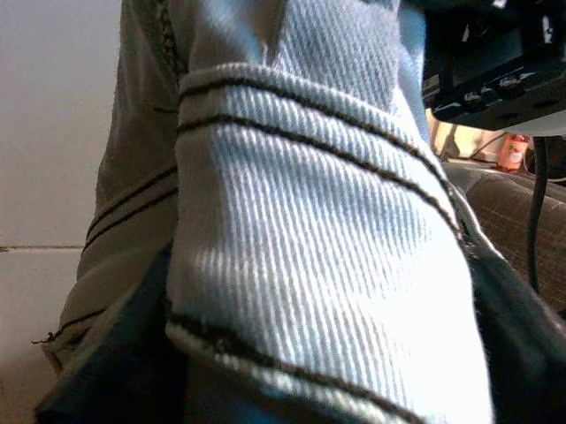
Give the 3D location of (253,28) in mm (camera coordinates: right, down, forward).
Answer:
(-6, -32, 62)

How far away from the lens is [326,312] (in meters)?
0.053

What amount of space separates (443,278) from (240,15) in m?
0.058

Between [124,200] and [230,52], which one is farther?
[124,200]

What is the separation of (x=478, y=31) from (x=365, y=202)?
7.1 cm

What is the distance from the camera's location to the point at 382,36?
6.3 centimetres

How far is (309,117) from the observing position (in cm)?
5.7

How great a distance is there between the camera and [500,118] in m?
0.118

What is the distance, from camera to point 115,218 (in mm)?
109

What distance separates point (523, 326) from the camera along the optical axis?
6.0 cm

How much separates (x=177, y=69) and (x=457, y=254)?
0.069 metres

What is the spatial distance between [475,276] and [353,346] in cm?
3.3

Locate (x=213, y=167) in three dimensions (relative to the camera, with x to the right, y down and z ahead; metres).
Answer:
(-0.012, -0.007, 0.057)

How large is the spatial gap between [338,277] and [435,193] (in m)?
0.023

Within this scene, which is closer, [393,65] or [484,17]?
[393,65]

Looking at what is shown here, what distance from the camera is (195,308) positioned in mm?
54

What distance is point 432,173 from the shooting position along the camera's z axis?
6.1 cm

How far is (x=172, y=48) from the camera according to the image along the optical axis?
0.079 metres

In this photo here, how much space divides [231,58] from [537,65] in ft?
0.255

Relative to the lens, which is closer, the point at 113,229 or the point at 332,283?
the point at 332,283

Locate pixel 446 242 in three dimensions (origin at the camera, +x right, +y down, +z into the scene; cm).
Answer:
(2.7, 0.5, 6.1)
